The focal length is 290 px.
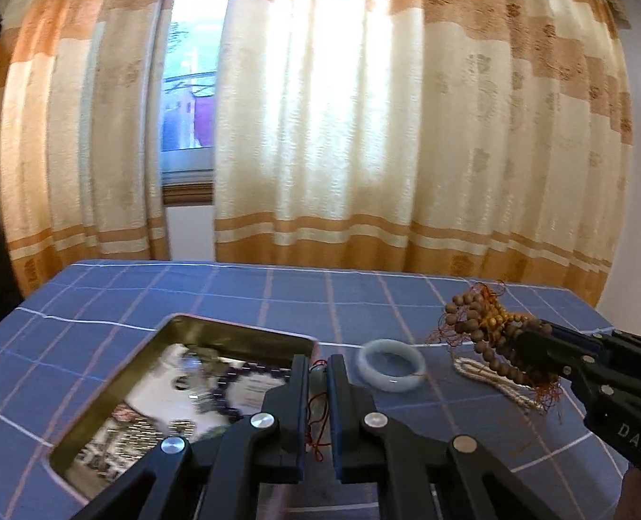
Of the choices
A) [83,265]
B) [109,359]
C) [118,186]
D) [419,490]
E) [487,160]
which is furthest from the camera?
[487,160]

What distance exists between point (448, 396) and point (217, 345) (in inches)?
9.22

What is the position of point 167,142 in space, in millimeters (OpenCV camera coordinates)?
(-770, -623, 1256)

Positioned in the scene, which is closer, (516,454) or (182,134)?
(516,454)

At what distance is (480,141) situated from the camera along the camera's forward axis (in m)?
0.74

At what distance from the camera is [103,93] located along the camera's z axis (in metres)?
0.52

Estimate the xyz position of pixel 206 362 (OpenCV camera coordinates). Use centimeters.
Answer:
(-10.9, 9.6, 25.0)

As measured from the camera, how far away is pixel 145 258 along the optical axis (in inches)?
28.00

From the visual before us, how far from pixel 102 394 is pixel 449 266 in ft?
3.01

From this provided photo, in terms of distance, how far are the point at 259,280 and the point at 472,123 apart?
2.521 ft

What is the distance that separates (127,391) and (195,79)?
148.1 cm

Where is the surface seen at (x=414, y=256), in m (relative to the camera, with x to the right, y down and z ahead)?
(0.289, -0.015, 0.866)

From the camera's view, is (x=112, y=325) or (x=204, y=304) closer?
(x=112, y=325)

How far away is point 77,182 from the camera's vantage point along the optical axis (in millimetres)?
653

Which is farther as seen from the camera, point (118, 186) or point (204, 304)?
point (118, 186)

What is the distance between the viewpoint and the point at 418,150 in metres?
0.72

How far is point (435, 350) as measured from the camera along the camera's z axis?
1.018 ft

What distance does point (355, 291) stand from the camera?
1.407 feet

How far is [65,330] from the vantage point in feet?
0.85

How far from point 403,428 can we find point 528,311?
0.49m

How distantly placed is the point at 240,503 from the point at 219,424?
181 mm

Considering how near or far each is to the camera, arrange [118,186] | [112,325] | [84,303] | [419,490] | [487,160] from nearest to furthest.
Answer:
[419,490] → [112,325] → [84,303] → [118,186] → [487,160]

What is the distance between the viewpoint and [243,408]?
214 mm
